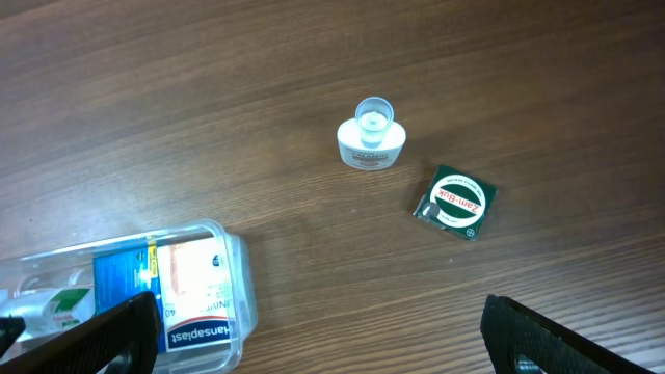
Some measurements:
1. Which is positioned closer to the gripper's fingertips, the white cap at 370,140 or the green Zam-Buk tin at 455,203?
white cap
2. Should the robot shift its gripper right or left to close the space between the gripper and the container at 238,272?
left
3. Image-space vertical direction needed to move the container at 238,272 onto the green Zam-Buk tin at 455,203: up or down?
up
